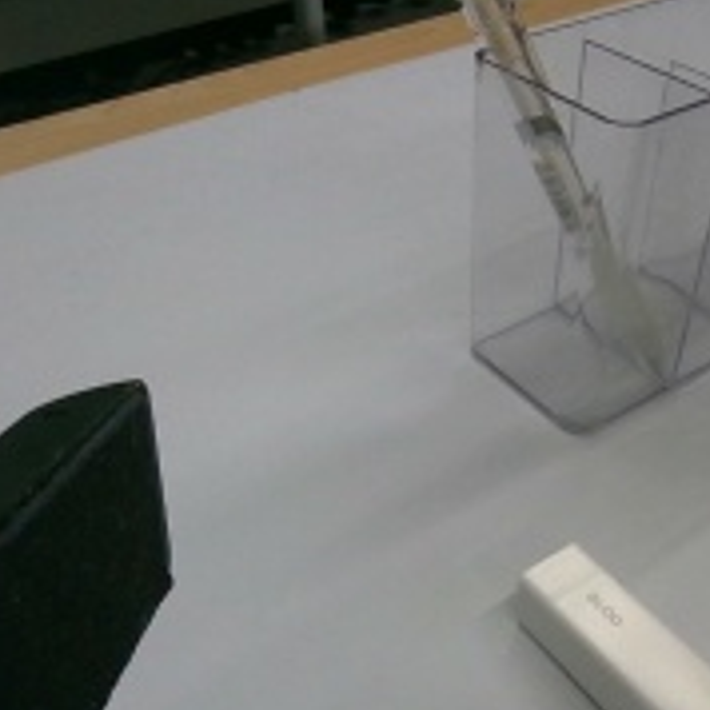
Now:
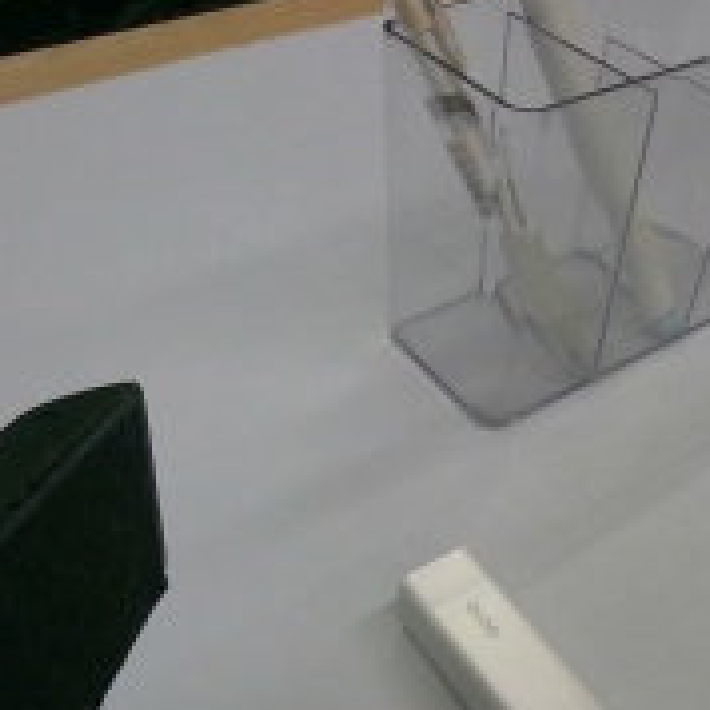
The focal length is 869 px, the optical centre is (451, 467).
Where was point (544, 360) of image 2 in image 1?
[629, 367]
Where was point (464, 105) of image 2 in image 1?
[552, 126]
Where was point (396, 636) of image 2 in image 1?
[513, 631]
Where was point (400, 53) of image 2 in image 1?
[493, 80]
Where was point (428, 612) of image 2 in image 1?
[550, 604]
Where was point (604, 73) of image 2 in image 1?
[687, 91]
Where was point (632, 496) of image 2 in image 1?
out of view
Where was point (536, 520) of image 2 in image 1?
[632, 520]
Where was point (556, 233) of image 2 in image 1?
[646, 242]
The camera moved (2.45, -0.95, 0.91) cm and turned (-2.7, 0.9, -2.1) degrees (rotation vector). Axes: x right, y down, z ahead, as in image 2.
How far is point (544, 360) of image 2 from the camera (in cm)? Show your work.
Same point in image 1: (629, 367)
Lens distortion: small
Corrected for the turn = (629, 367) rotated by (2.7, -0.9, 2.1) degrees = (620, 332)
Disparity in x = 620 - 544 = 76 px
Pixels from centre = 620 - 451 = 169 px
Depth = (focal length * move right - pixels from centre * move ahead) / disparity = (869 * 2.45 - 169 * 0.91) / 76 = (2129.05 - 153.79) / 76 = 1975.26 / 76 = 26.0 cm
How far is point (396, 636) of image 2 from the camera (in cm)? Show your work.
Same point in image 1: (513, 631)
Lens distortion: small
Corrected for the turn = (513, 631) rotated by (2.7, -0.9, 2.1) degrees = (494, 591)
Disparity in x = 494 - 396 = 98 px
Pixels from centre = 494 - 451 = 43 px
Depth = (focal length * move right - pixels from centre * move ahead) / disparity = (869 * 2.45 - 43 * 0.91) / 98 = (2129.05 - 39.13) / 98 = 2089.92 / 98 = 21.3 cm
